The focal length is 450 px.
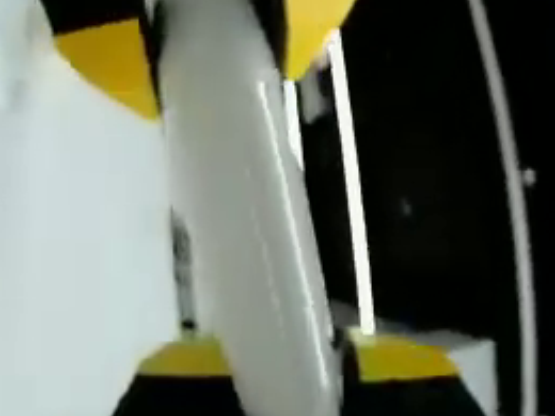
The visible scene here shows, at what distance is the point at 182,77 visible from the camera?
10.1 centimetres

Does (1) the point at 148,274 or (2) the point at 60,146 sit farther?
(1) the point at 148,274

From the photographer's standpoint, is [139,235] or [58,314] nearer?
[58,314]

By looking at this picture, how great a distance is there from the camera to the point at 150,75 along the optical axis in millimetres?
109

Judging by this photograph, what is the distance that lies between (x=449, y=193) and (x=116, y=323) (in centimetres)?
341.9

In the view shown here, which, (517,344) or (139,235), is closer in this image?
(139,235)

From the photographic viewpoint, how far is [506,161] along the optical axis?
2.58m

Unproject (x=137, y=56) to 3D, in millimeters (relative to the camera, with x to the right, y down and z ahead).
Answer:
(-34, -36, 102)

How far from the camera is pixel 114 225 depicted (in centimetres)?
43.9

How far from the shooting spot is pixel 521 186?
254.2 centimetres

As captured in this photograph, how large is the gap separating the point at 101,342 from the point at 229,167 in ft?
1.01

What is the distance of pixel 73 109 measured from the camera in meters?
0.31

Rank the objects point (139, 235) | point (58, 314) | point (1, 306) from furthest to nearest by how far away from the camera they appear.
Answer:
point (139, 235) > point (58, 314) > point (1, 306)

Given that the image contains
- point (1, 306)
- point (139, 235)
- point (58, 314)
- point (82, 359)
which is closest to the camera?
point (1, 306)

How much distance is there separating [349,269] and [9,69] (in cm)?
511.8

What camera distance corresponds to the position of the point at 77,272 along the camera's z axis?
30.6cm

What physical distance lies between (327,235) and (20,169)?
5076mm

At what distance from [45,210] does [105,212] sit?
0.521 feet

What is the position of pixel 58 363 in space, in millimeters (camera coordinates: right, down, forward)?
(-131, 98, 241)

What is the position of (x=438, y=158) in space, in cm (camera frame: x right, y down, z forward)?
(132.8, -38.3, 356.1)

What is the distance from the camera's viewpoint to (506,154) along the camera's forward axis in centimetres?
256.0

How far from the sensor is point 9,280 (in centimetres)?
19.1

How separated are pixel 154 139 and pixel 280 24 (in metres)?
0.72
